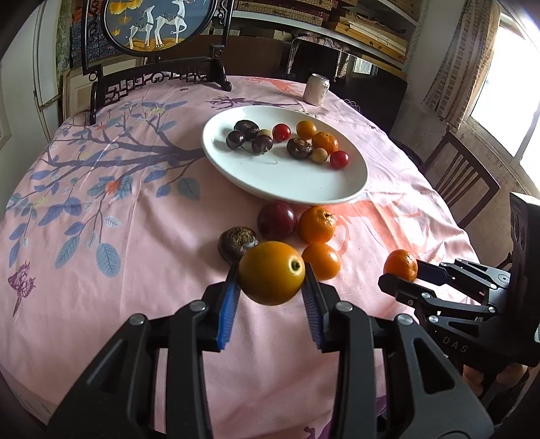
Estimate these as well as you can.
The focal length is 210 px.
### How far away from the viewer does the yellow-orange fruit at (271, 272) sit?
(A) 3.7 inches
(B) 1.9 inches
A

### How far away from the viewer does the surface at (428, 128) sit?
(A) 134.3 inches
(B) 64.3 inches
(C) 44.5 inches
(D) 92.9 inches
C

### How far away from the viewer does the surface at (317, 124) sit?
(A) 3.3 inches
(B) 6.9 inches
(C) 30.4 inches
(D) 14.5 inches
D

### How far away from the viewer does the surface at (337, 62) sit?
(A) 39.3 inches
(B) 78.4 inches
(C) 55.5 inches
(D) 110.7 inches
A

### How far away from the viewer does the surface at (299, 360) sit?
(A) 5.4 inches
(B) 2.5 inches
A

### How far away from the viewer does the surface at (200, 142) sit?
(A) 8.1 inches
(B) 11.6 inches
B

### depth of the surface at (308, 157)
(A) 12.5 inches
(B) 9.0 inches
A

